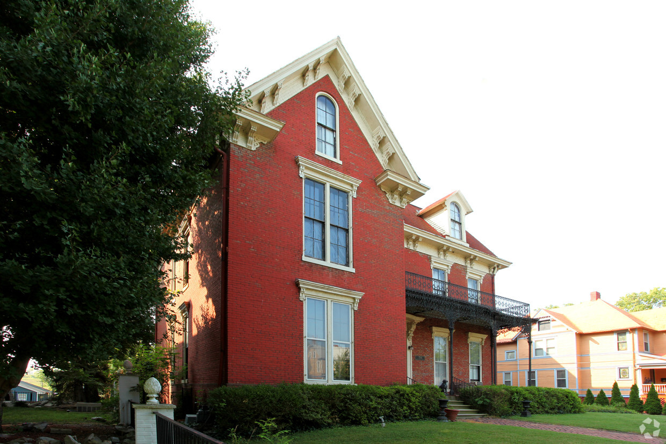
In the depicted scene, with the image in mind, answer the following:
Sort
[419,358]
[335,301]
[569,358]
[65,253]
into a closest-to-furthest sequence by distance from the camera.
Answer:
[65,253] → [335,301] → [419,358] → [569,358]

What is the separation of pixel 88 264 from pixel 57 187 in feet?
5.09

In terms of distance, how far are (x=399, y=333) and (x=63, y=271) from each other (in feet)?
37.5

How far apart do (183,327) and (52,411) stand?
838cm

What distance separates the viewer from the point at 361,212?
638 inches

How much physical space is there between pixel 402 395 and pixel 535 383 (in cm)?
3069

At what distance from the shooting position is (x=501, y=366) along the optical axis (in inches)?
1658

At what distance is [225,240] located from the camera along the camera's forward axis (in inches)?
504

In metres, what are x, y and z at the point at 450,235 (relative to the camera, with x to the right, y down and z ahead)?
(6.00, 0.71, 24.69)

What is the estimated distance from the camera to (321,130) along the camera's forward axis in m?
15.9

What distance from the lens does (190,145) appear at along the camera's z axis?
11.3m

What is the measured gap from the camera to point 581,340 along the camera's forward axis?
127 feet

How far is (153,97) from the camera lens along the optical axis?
9.55 metres

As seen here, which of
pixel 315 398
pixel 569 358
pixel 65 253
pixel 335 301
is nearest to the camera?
pixel 65 253

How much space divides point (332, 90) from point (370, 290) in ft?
22.5

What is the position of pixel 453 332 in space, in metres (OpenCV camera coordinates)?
(5.24, 4.83, 21.17)

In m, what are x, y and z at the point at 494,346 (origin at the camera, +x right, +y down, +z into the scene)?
(7.75, 5.96, 23.31)

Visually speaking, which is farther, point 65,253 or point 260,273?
point 260,273

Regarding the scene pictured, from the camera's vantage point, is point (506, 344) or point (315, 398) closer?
point (315, 398)

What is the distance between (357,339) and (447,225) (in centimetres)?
1144

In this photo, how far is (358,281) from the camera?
15508 millimetres

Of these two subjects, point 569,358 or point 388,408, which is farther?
point 569,358

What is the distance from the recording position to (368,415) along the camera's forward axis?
13477mm
